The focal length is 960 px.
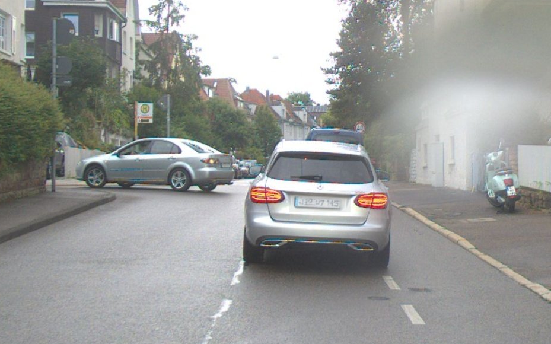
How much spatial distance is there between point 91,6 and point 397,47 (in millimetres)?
32892

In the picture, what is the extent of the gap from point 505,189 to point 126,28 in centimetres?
5991

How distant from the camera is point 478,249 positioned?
44.5 feet

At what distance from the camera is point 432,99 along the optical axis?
3378 cm

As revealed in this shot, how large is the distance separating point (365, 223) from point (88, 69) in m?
36.0

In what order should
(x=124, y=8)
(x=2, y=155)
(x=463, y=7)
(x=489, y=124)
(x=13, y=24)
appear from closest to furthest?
(x=2, y=155)
(x=489, y=124)
(x=463, y=7)
(x=13, y=24)
(x=124, y=8)

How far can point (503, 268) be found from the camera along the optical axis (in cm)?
1163

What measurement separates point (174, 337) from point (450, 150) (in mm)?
24125

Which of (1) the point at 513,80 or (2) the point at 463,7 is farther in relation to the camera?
(2) the point at 463,7

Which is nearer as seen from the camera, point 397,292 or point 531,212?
point 397,292

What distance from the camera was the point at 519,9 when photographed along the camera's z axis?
92.1 ft

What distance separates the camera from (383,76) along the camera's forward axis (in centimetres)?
4097

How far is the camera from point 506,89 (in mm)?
27983

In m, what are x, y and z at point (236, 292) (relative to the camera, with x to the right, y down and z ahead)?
(-0.36, 1.10, 9.27)

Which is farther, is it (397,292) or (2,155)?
(2,155)

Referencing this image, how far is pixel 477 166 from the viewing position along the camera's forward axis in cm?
2662

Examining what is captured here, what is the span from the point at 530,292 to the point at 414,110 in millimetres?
30785

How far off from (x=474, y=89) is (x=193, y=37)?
49028 mm

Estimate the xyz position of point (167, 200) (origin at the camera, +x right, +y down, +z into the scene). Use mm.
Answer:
(-2412, 615, 22078)

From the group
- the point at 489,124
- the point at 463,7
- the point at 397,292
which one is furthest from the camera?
the point at 463,7

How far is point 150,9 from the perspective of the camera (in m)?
75.2

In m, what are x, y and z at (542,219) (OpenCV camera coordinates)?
(4.82, 0.82, 16.92)

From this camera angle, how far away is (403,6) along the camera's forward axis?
40.3 metres
